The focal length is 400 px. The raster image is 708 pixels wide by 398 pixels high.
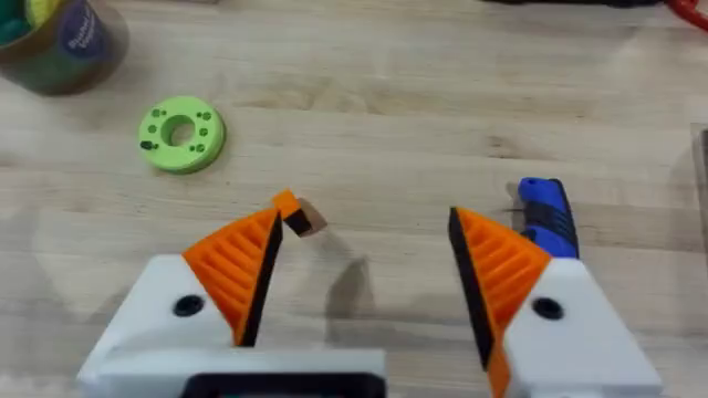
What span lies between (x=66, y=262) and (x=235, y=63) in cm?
28.7

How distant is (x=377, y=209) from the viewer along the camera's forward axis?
436 mm

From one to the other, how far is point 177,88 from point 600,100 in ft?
1.619

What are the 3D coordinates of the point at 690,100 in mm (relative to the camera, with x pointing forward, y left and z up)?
(462, -380, 107)

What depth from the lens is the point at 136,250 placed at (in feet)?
1.406

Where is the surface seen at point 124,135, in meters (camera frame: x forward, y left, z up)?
(0.465, 0.270, 0.066)

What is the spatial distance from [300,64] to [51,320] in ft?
1.251

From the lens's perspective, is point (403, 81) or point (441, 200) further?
point (403, 81)

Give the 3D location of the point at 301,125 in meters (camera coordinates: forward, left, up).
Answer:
(0.464, 0.066, 0.078)

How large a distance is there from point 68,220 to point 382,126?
0.359 m

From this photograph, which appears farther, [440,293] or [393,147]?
[393,147]

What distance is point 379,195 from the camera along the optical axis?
44.0 cm

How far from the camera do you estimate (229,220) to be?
17.14 inches

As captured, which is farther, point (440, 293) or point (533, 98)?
point (533, 98)

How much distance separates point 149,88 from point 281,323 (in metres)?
0.316

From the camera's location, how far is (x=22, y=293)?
419 mm

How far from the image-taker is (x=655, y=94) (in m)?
0.465

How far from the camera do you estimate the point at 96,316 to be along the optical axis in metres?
0.411

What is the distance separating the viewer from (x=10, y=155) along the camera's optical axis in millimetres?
461

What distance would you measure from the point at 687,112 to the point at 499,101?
0.693 feet

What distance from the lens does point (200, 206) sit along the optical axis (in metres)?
0.440
